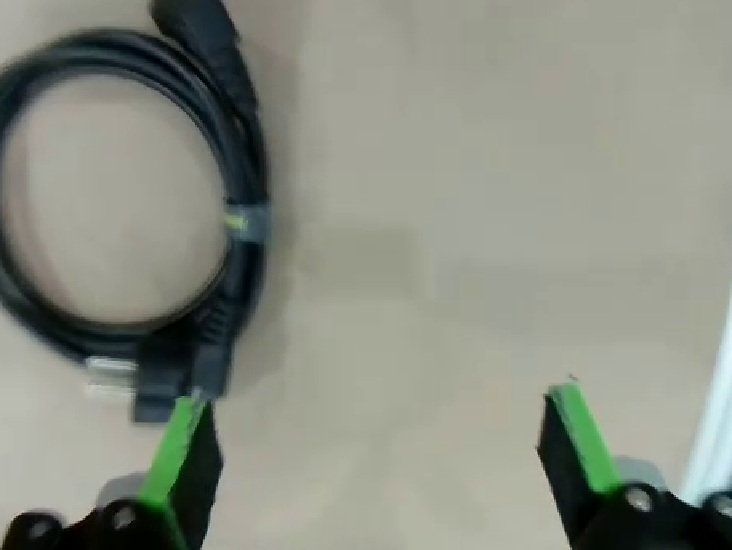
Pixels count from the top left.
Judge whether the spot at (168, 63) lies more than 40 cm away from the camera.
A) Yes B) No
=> B) No
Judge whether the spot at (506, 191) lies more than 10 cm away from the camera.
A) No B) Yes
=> B) Yes
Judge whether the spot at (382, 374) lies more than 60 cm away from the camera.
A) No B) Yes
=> A) No
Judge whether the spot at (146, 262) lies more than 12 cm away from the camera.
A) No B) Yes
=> B) Yes
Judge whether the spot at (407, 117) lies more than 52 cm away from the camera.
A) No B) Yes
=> A) No
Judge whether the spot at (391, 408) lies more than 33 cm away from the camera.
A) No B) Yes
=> A) No
